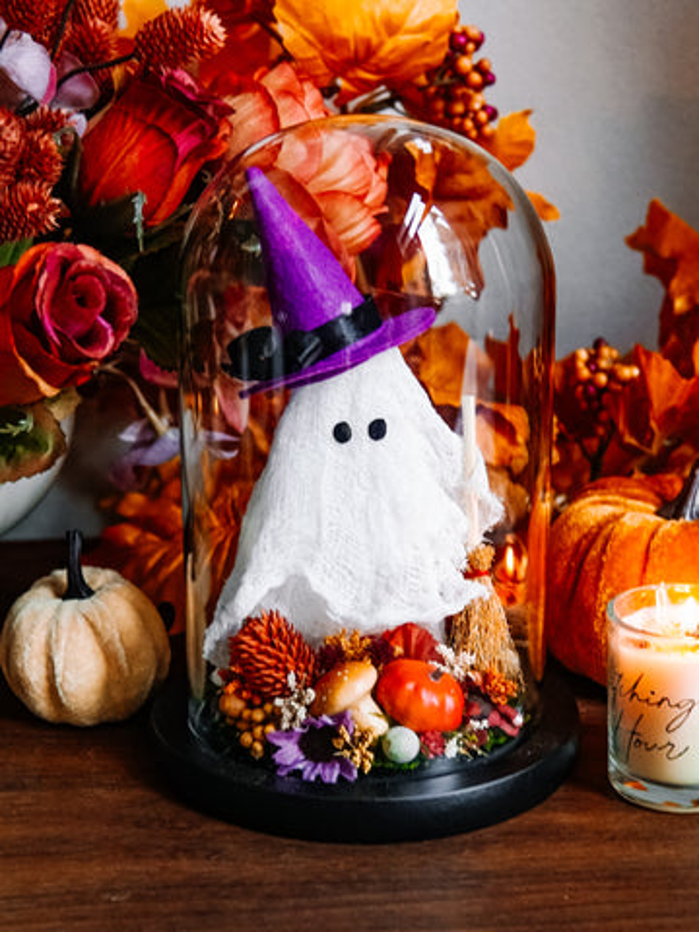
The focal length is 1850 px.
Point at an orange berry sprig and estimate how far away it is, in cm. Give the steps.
Pixel: (589, 397)
Edges: (591, 476), (599, 338)
Span in pixels = sqrt((599 - 591)^2 + (476 - 338)^2) = 138 px
Real span ≈ 6.4 cm
Depth = focal length * real span / span in pixels = 1850 * 6.4 / 138 = 85.8 cm
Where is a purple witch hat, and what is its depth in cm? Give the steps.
Pixel: (309, 307)
Edges: (249, 169), (338, 373)
Span in pixels = sqrt((338 - 249)^2 + (373 - 169)^2) = 223 px
Real span ≈ 8.1 cm
Depth = focal length * real span / span in pixels = 1850 * 8.1 / 223 = 67.2 cm
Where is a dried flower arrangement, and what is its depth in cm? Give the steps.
Pixel: (358, 699)
Edges: (210, 692), (521, 711)
Span in pixels = sqrt((521 - 210)^2 + (711 - 692)^2) = 312 px
Real span ≈ 11.3 cm
Depth = focal length * real span / span in pixels = 1850 * 11.3 / 312 = 67.0 cm
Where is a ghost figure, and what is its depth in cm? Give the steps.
Pixel: (344, 461)
Edges: (255, 169), (371, 632)
Span in pixels = sqrt((371 - 255)^2 + (632 - 169)^2) = 477 px
Real span ≈ 17.7 cm
Depth = focal length * real span / span in pixels = 1850 * 17.7 / 477 = 68.6 cm
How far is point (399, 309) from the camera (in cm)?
70.7
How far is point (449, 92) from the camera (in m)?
0.83
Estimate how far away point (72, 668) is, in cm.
70.8
